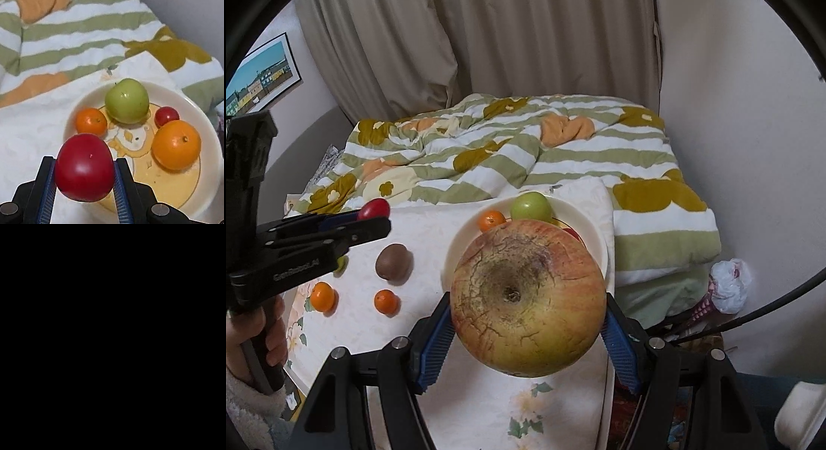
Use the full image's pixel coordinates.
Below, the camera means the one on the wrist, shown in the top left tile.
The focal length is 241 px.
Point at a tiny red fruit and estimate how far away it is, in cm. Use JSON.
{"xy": [166, 116], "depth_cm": 29.4}
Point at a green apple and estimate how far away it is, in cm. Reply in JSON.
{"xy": [127, 101], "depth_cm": 27.9}
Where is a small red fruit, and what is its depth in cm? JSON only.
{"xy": [85, 166], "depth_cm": 10.2}
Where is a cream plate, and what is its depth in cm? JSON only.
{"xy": [208, 137], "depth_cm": 28.2}
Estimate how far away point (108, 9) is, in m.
0.797
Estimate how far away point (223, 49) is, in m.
0.740
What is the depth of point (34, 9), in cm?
74.3
